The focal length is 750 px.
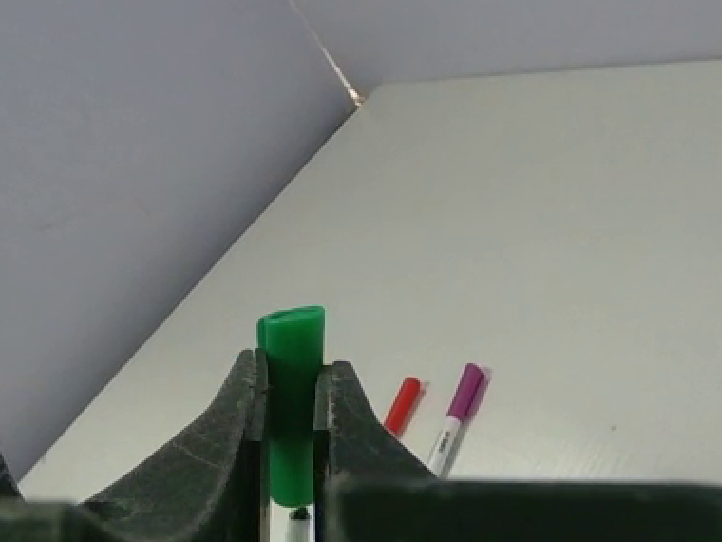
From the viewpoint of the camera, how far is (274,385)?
0.137m

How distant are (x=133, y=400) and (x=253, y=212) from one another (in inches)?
11.13

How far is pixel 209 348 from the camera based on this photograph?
2.249ft

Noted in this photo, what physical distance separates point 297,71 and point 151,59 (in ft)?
0.611

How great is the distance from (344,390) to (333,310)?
1.664 feet

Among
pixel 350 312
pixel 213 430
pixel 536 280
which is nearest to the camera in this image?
pixel 213 430

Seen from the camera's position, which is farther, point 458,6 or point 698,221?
point 458,6

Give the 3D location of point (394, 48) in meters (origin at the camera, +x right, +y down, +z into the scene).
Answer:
(0.036, -0.247, 0.838)

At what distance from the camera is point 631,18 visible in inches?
24.64

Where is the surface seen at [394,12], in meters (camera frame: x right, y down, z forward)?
(0.034, -0.272, 0.792)

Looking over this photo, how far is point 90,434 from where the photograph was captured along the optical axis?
690 millimetres

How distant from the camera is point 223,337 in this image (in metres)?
0.690

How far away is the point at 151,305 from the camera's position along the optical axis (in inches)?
32.06

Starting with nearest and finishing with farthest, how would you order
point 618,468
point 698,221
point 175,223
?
point 618,468 → point 698,221 → point 175,223

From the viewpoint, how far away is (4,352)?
723 mm

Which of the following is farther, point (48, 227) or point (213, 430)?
point (48, 227)

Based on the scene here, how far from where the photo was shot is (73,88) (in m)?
0.730

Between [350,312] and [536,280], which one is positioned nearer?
[536,280]

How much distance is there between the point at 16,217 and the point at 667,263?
58.0 centimetres

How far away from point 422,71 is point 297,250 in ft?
0.869

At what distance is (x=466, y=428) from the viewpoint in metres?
0.468

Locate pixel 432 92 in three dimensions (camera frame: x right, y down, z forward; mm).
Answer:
(77, -195, 822)

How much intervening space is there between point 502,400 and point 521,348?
1.59 inches
